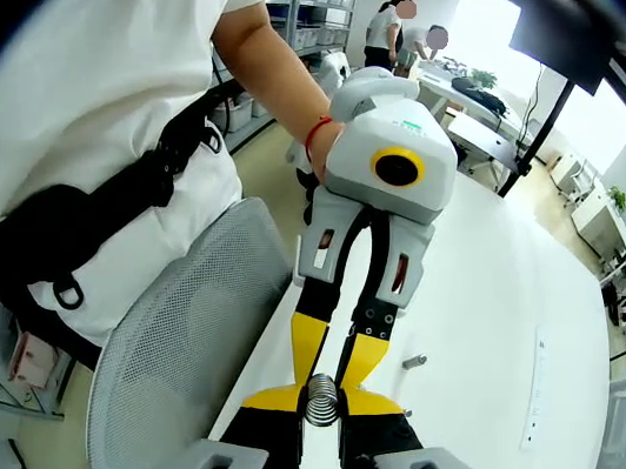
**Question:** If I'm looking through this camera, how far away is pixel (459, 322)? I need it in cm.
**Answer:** It's roughly 39.1 cm from the lens.

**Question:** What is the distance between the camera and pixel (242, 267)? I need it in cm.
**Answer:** I'd say 34.7 cm.

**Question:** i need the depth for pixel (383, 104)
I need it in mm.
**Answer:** Pixel (383, 104) sits about 121 mm away.

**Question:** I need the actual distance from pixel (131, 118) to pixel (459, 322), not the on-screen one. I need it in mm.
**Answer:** About 544 mm, straight-line.

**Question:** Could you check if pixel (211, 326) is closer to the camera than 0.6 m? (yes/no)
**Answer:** yes

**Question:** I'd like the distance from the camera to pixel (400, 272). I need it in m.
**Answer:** Pixel (400, 272) sits about 0.148 m away.

